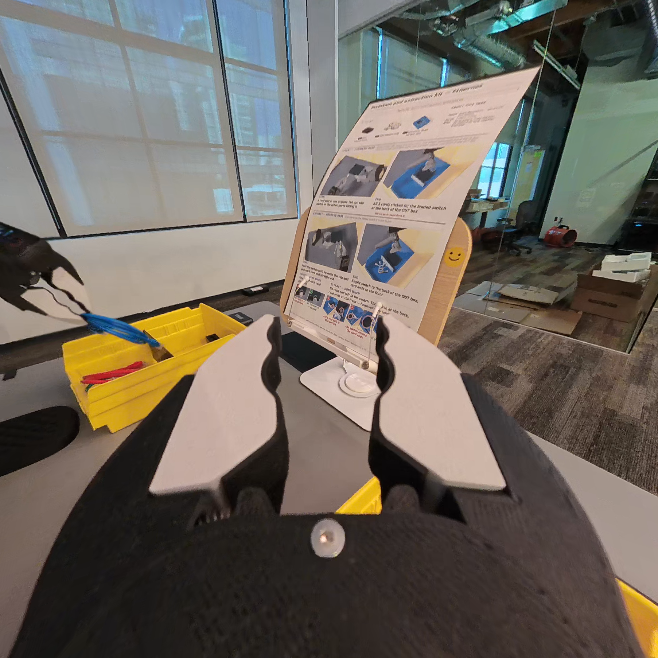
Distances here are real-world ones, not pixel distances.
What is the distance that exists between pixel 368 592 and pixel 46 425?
669mm

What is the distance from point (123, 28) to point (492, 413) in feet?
11.43

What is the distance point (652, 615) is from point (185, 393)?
34.6cm

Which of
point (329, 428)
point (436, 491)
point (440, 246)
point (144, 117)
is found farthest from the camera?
point (144, 117)

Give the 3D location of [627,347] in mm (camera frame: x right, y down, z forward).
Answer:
(2203, 136, 2127)

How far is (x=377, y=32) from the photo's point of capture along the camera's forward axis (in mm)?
3614

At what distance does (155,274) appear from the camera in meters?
2.76

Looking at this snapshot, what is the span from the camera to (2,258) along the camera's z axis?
35.8 centimetres

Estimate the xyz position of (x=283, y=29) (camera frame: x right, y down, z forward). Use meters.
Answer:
(-0.433, -2.944, 2.932)

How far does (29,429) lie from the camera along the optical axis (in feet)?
1.61

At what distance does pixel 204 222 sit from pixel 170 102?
38.07 inches

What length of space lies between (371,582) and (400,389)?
0.05 metres

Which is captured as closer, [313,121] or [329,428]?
[329,428]

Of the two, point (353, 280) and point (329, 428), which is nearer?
point (353, 280)

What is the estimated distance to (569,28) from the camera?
166.99 inches

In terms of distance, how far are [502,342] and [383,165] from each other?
7.244 feet

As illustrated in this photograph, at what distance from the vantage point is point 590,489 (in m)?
0.39

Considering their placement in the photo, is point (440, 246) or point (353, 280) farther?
point (353, 280)

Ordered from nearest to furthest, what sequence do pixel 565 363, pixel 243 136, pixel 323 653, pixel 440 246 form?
pixel 323 653, pixel 440 246, pixel 565 363, pixel 243 136

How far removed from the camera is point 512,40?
416.4cm

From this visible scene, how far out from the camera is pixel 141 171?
100.19 inches

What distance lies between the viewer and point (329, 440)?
18.89 inches

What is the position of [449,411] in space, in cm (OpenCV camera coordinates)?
(3.3, 2.2, 7.8)
